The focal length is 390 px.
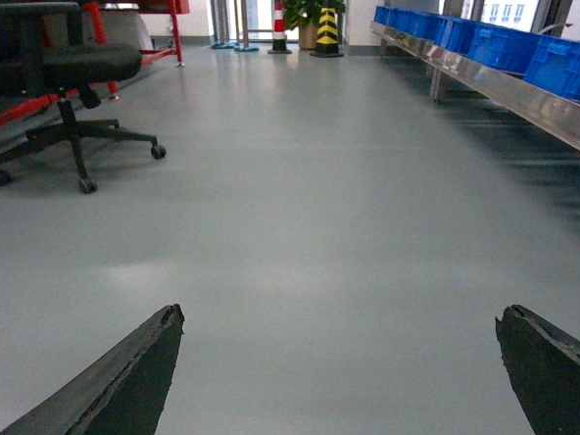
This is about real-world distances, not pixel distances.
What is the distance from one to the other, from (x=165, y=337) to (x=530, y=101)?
1.496 m

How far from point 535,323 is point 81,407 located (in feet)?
0.303

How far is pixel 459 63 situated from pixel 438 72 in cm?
64.0

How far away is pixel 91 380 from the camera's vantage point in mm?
74

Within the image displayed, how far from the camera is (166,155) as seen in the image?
70.51 inches

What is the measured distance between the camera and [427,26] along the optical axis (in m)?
2.388

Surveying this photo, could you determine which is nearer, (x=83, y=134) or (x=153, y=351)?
(x=153, y=351)

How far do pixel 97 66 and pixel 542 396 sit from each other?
1.591m

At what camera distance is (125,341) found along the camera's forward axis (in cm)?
8.5

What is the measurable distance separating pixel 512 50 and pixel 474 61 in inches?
7.82

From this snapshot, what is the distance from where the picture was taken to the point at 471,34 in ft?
6.102

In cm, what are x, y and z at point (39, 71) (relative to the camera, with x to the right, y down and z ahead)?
(-81.0, -47.5, 130.7)

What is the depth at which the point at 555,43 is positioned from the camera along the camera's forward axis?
1.256m

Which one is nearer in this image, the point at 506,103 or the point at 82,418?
the point at 82,418

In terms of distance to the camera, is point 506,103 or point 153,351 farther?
point 506,103

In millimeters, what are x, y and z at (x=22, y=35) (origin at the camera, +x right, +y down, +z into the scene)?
(-823, -559, 1248)

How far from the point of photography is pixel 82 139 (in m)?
1.981

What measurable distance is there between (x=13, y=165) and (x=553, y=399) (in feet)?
6.752

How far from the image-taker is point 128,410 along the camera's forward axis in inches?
3.09

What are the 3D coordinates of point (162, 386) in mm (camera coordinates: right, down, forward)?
(-30, 39, 91)

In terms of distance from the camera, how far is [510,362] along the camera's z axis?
9.1 cm
